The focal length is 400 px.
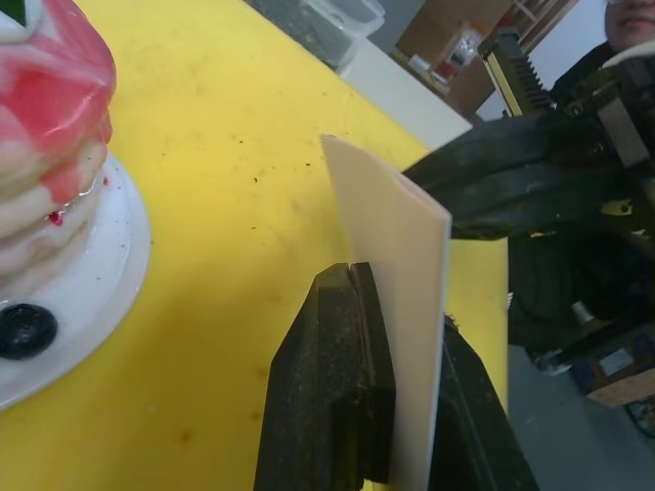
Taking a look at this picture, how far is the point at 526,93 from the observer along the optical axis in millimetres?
146

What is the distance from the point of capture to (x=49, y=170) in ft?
0.289

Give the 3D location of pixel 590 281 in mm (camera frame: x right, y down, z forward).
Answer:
(586, 79, 897)

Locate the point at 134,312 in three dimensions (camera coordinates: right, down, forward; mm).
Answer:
(-64, 22, 130)

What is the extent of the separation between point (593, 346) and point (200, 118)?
105.2 cm

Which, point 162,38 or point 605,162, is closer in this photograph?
point 605,162

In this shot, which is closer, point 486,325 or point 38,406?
point 38,406

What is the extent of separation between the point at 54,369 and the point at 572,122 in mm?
158

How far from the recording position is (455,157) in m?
0.105

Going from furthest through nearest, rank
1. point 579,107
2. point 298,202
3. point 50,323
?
point 298,202, point 579,107, point 50,323

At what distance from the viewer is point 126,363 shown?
0.391 ft

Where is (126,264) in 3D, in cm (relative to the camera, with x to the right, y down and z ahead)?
(-6.5, 0.6, 12.8)

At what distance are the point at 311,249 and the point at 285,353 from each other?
0.426 feet

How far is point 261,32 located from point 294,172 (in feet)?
0.561

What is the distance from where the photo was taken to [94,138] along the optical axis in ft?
0.341

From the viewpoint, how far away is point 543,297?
896mm

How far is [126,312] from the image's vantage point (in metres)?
0.121

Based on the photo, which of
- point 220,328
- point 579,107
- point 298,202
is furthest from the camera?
point 298,202

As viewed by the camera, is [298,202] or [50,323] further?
[298,202]

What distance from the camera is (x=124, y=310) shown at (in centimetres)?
12.0

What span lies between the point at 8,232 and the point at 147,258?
4.9 cm

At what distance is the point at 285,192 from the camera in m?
0.211

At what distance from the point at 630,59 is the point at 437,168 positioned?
0.210 feet
